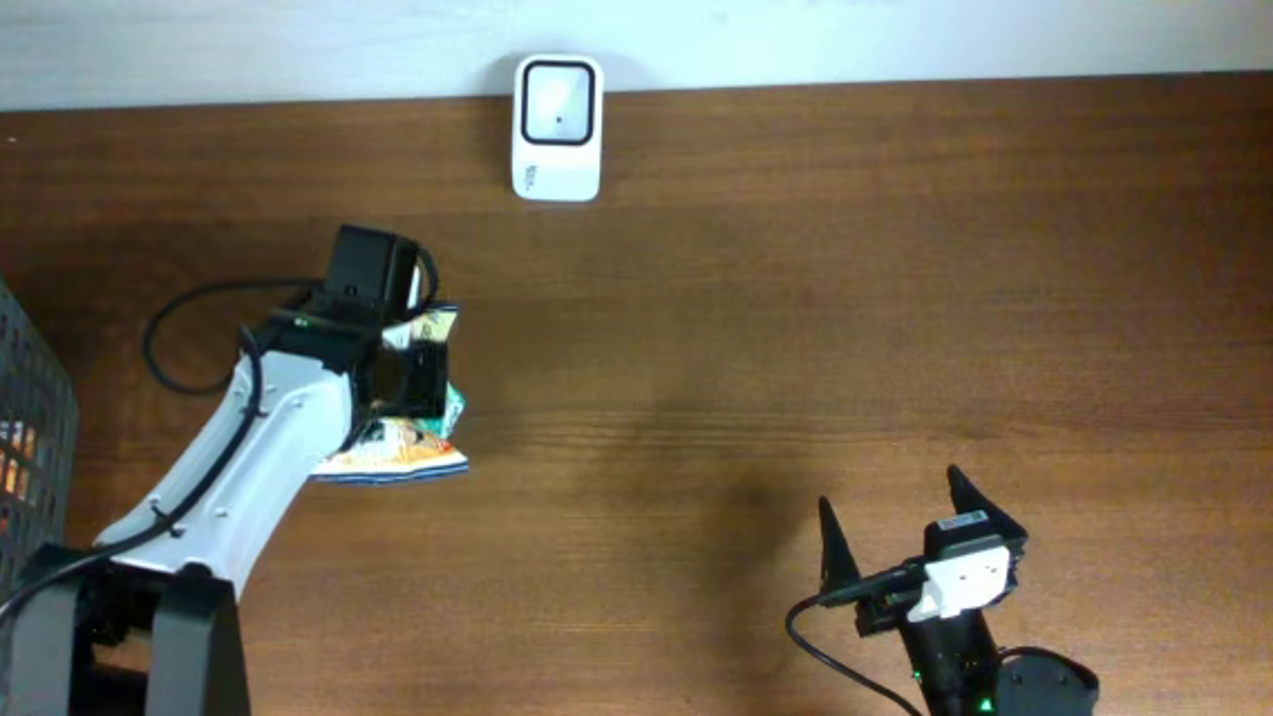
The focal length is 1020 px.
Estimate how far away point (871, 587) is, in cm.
70.1
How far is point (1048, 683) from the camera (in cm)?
60.1
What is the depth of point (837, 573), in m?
0.709
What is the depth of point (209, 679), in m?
0.439
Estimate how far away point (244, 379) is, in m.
0.575
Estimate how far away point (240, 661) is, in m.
0.474
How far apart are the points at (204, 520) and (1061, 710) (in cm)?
48.9
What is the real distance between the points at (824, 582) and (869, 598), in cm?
5.9
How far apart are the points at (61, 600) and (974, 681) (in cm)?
52.5
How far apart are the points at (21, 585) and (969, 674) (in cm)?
57.1
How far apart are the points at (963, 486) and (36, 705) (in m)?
0.606
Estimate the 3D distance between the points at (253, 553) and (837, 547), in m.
0.410
